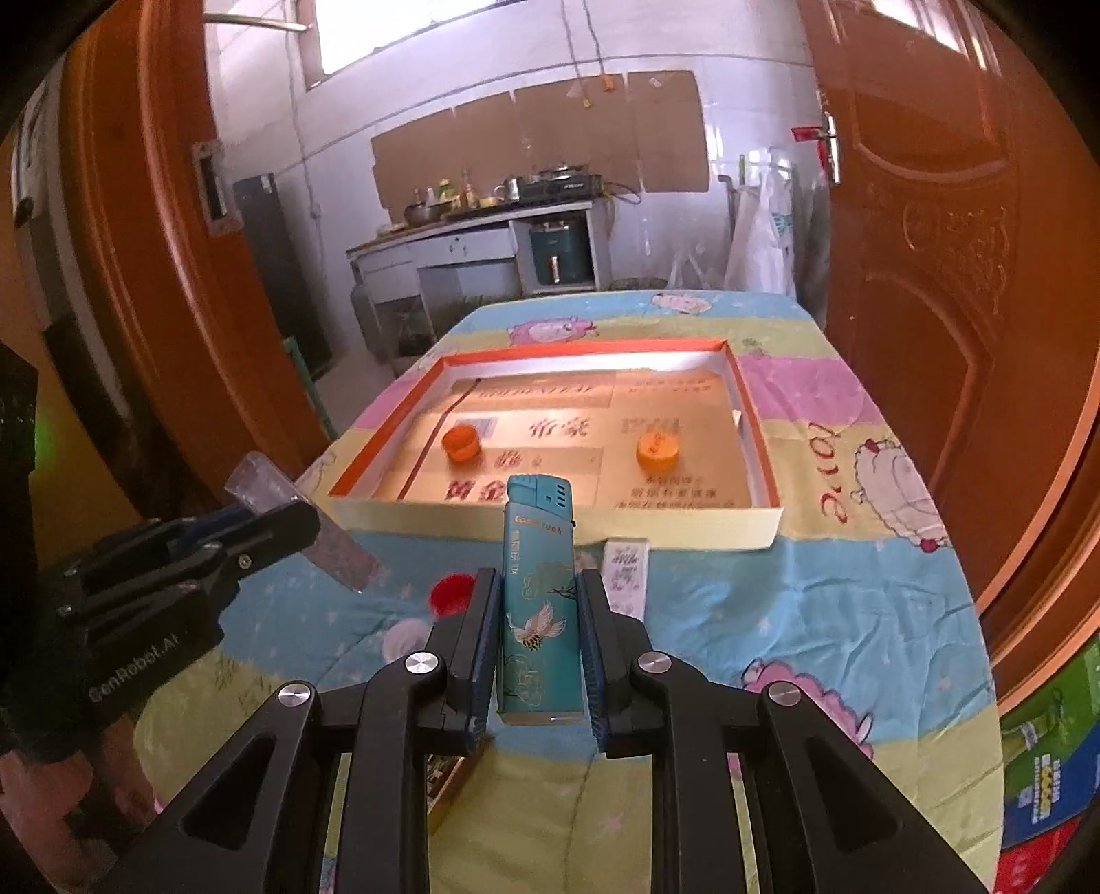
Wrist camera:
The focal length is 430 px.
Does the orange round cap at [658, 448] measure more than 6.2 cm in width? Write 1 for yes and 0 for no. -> 0
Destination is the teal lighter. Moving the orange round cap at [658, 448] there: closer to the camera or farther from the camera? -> closer
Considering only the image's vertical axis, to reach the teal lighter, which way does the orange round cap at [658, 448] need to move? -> down
